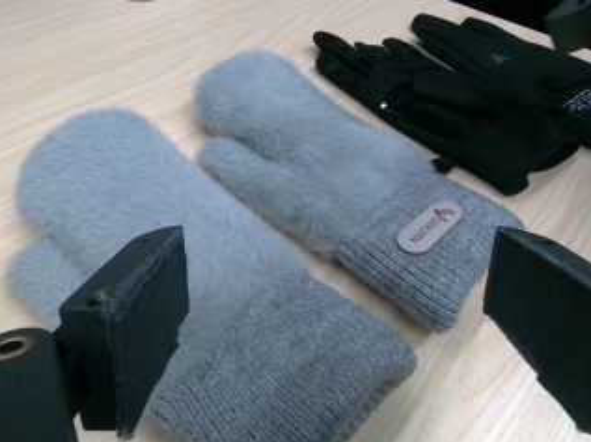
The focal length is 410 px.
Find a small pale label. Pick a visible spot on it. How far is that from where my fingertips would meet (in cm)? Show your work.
Where the fingertips would meet: pixel (336, 250), depth ≈ 11.4 cm
Small pale label: pixel (422, 234), depth ≈ 18.7 cm
Ahead = object depth - fingertip depth = 18.7 - 11.4 = 7.3 cm
Right of the fingertips ≈ 4.6 cm
Down from the fingertips ≈ -0.3 cm
Straight-line distance = √(ahead² + right² + down²) = √(7.3² + 4.6² + (-0.3)²) = 8.6 cm
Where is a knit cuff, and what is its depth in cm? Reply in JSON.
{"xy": [284, 386], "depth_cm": 14.0}
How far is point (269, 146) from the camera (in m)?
0.234
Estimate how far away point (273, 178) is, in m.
0.221
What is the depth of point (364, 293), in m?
0.201
